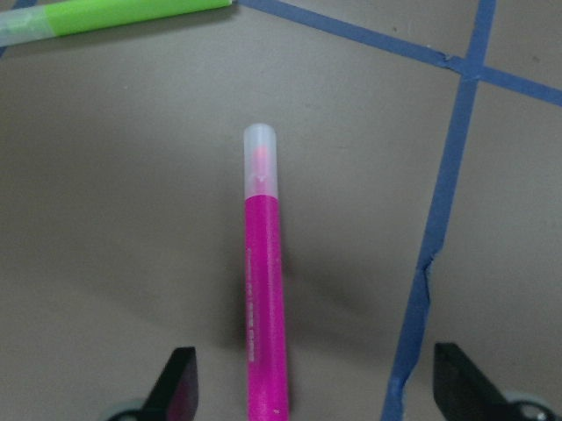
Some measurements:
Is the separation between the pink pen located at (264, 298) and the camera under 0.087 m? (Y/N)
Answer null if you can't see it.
N

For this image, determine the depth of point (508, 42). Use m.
0.23

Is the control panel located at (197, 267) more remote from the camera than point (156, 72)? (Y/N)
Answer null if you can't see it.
null

